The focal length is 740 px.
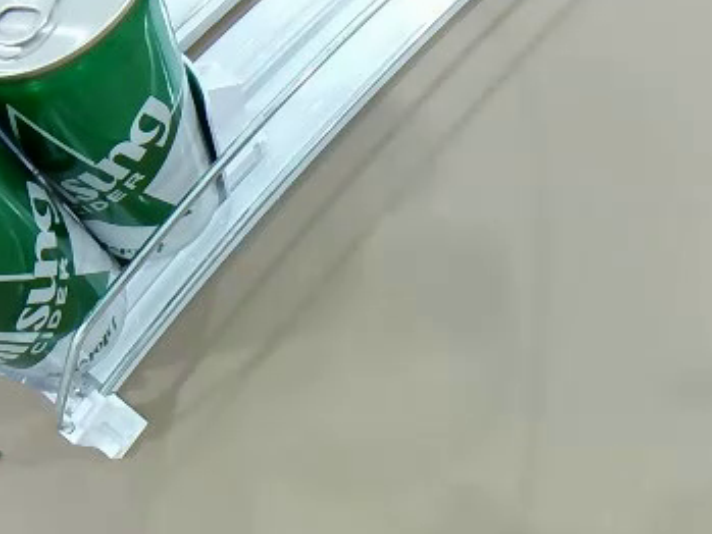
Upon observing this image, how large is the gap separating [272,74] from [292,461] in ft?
0.500

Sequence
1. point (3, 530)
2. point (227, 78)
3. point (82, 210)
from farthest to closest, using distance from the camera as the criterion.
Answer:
point (227, 78) > point (3, 530) > point (82, 210)

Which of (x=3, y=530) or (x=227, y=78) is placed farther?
(x=227, y=78)

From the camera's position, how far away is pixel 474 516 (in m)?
0.252

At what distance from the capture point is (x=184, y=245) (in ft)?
0.887

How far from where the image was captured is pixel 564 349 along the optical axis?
27.0 centimetres

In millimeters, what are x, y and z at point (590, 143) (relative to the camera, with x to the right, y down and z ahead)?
(97, -54, 295)

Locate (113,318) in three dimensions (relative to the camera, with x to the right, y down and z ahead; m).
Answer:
(-0.087, 0.017, 0.252)

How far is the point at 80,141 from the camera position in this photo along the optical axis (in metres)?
0.172

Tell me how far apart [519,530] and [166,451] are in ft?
0.435

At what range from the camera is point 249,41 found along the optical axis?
29.7cm

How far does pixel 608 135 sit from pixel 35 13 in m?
0.232

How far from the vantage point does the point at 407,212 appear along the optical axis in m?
0.283

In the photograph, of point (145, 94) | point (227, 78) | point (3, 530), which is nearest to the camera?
point (145, 94)

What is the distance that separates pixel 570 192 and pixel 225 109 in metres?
0.140

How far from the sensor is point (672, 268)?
0.281 metres

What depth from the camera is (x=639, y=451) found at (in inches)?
10.21

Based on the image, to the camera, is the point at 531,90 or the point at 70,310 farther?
the point at 531,90

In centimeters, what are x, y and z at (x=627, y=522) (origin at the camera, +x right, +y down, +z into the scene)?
(10.2, 9.6, 25.2)

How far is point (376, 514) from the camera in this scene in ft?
0.825

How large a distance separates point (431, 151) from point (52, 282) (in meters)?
0.157

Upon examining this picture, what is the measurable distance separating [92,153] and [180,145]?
0.036 m
